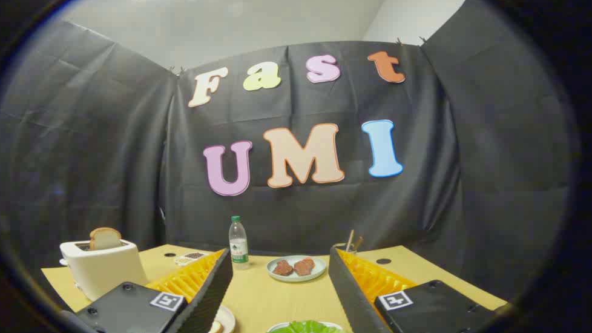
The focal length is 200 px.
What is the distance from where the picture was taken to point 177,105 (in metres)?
1.183

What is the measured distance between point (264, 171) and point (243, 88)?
0.622 m

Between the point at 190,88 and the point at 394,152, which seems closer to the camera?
the point at 394,152

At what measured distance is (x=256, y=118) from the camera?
106.6 centimetres

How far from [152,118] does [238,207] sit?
907mm

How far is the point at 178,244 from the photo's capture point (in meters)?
0.974

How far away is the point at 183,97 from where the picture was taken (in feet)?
3.934

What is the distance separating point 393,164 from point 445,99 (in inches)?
25.25

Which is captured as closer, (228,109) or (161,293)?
(161,293)

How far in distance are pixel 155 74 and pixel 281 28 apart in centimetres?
116.9

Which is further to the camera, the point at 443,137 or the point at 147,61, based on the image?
the point at 147,61

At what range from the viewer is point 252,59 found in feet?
3.857

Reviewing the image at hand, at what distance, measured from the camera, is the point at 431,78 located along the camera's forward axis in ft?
3.051

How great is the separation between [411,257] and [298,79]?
3.869ft

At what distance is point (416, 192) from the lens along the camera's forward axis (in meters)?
0.840

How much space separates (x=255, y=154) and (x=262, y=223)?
41.6cm

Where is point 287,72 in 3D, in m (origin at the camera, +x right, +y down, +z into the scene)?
(-0.047, -0.669, 1.101)

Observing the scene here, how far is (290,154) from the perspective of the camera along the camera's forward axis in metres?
0.993

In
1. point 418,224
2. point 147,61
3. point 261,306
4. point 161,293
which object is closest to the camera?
point 161,293

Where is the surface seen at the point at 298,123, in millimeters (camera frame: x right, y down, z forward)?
(13, -258, 1023)

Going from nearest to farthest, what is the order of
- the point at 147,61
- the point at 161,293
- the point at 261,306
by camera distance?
1. the point at 161,293
2. the point at 261,306
3. the point at 147,61

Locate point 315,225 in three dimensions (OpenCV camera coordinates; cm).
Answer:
(9.7, 32.5, 91.6)

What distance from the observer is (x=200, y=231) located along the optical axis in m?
0.979
